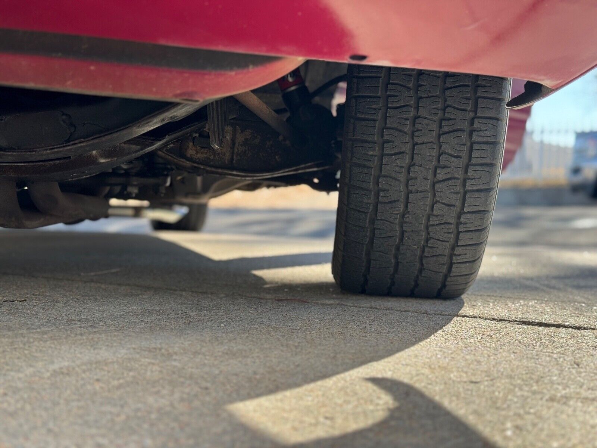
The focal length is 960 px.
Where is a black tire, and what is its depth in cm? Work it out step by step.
Position in the image: (418, 180)
Edge pixels: (396, 294), (435, 72)
Apparent size = sqrt((435 - 396)^2 + (294 - 72)^2) = 225 px
Physical size ≈ 34.5 cm
Depth = focal length * physical size / apparent size = 960 * 34.5 / 225 = 147.2 cm
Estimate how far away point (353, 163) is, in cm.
146.5
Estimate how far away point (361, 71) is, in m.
1.437
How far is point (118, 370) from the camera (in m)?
1.150
